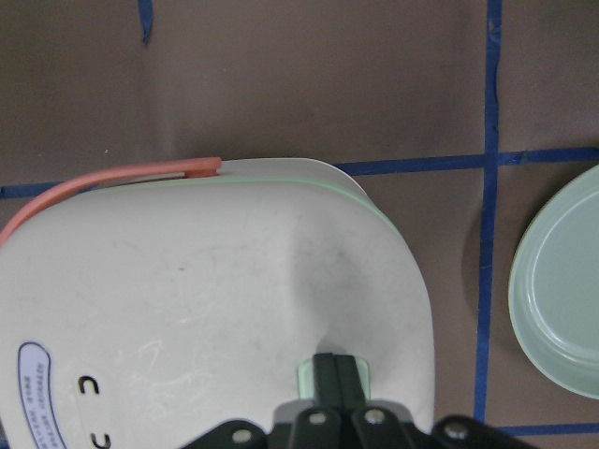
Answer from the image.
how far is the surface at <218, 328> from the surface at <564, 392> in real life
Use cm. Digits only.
34.5
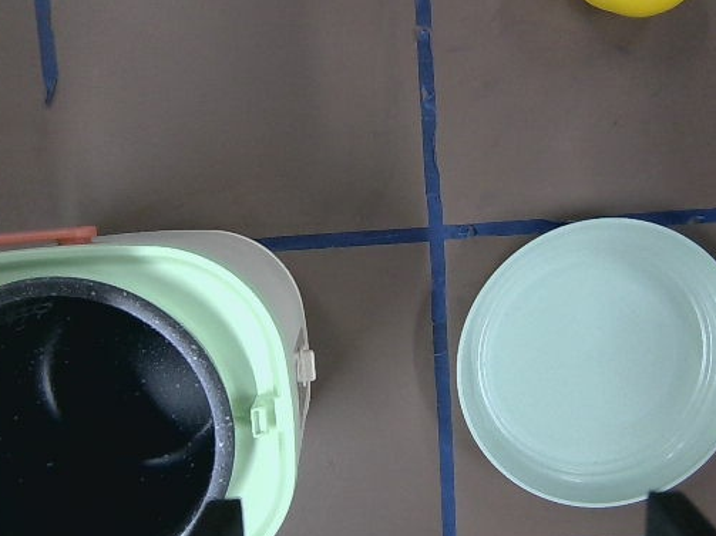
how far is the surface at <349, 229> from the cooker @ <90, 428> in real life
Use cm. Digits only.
20.0
